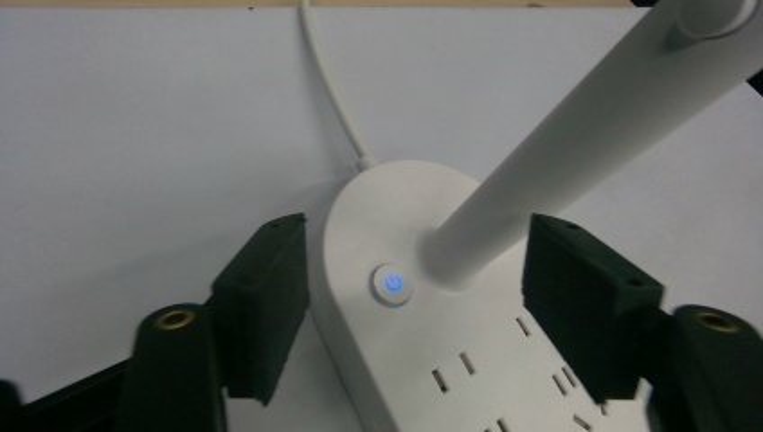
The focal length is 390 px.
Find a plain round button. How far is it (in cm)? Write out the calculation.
Position in the image: (391, 281)
Edges: (375, 270), (406, 300)
Size in the image = √((406 − 375)² + (300 − 270)²) = 43 px
Real size ≈ 1.5 cm
Depth = focal length × real size ÷ size in the image = 390 × 1.5 ÷ 43 = 13.6 cm
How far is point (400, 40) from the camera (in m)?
0.276
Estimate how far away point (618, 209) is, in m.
0.268
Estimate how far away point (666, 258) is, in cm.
26.0
